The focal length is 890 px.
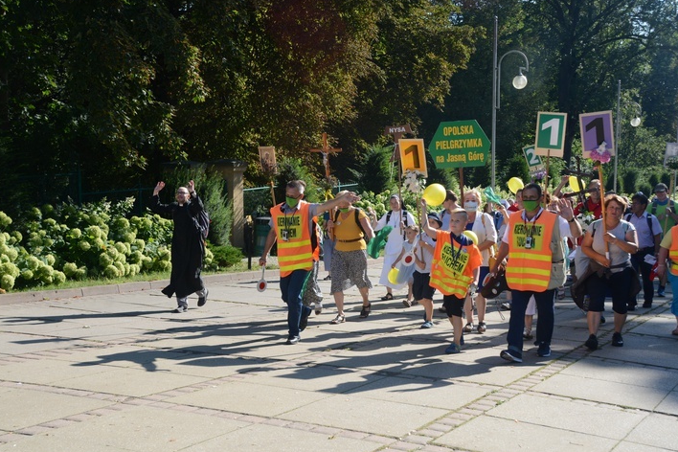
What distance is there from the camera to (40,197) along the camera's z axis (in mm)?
18503

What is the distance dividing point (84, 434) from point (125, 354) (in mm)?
3120

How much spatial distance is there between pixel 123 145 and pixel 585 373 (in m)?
12.2

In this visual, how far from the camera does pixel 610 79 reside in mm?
55766

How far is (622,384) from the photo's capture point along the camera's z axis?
8.06 metres

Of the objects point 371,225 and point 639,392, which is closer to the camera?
point 639,392

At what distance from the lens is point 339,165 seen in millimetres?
37597

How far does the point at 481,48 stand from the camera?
5006cm

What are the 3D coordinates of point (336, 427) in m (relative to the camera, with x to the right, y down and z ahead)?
(-0.02, 1.44, 6.33)

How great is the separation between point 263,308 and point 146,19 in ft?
24.8

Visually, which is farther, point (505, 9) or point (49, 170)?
point (505, 9)

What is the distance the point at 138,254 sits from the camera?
1679cm

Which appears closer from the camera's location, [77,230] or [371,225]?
[371,225]

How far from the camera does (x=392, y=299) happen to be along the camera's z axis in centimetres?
1455

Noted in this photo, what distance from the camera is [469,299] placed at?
10.7m

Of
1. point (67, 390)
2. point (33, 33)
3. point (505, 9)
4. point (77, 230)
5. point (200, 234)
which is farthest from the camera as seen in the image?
point (505, 9)

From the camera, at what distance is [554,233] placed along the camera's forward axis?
9075mm

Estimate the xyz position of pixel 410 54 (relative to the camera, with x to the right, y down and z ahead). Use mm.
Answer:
(2911, -7015, 36264)

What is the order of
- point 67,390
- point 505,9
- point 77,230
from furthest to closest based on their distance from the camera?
point 505,9 > point 77,230 > point 67,390

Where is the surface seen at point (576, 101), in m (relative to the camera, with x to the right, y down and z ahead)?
(14.89, -7.76, 55.60)

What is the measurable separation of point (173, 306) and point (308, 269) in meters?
3.92

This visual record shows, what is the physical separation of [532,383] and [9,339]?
5.83 metres

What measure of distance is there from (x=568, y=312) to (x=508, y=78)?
4193 centimetres
